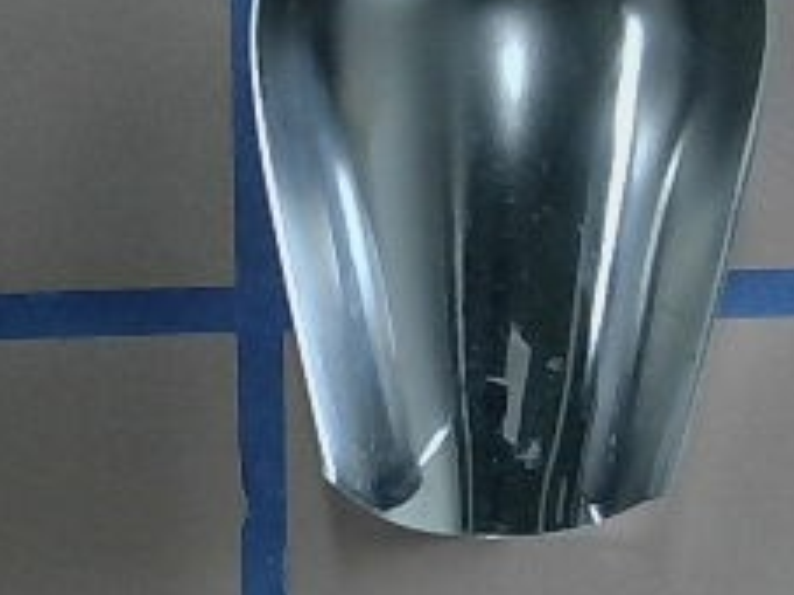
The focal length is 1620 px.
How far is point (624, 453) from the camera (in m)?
0.32
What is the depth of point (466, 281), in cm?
31.8
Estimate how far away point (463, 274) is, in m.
0.32
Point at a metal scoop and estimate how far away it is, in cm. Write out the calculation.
Pixel: (508, 232)
Edges: (250, 52), (764, 52)
Span in the image = 764 - 250 = 514 px
Physical span ~ 9.7 cm
Distance = focal length * physical span / span in the image = 1620 * 9.7 / 514 = 30.6 cm
